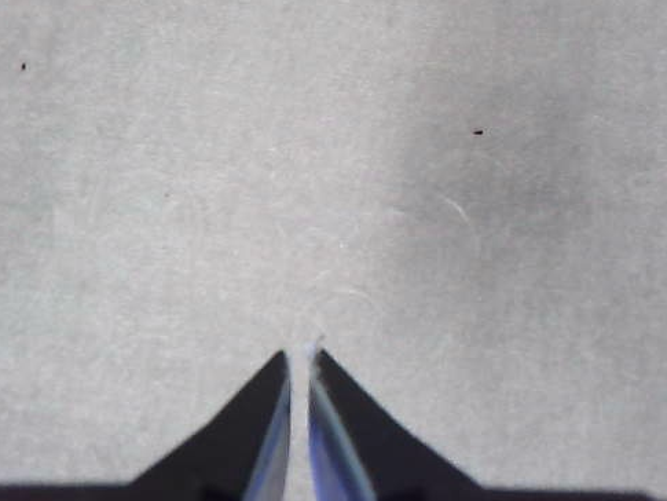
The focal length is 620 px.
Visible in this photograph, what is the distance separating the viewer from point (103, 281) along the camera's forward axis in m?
0.309

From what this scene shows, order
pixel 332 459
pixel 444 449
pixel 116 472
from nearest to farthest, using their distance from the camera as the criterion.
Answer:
pixel 332 459
pixel 116 472
pixel 444 449

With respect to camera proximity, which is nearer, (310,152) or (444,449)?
(444,449)

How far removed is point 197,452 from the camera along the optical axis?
0.086 m

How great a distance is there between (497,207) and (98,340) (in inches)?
8.63

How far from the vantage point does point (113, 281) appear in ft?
1.014

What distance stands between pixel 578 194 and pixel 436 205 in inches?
3.12

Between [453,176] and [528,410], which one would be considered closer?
[528,410]

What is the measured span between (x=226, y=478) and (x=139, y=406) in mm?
238

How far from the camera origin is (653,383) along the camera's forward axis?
1.088 ft

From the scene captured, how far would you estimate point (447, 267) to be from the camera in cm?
33.1

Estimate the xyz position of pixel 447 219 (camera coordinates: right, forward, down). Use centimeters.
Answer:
(6.1, 33.7, -1.7)

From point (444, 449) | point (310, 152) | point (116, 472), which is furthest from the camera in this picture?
point (310, 152)

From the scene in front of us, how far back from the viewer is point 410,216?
0.335 metres

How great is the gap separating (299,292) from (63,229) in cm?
12.5

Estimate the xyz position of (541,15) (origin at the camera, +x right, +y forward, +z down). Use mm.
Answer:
(120, 367, -136)

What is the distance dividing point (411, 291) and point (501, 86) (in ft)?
0.425

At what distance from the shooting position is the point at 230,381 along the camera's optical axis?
0.306 metres

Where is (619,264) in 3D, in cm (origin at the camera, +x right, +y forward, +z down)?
(15.3, 34.2, 0.8)

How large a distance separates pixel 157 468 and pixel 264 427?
17 mm

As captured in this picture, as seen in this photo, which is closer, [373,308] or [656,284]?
[373,308]

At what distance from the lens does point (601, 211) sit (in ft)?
1.139

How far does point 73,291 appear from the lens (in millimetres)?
306
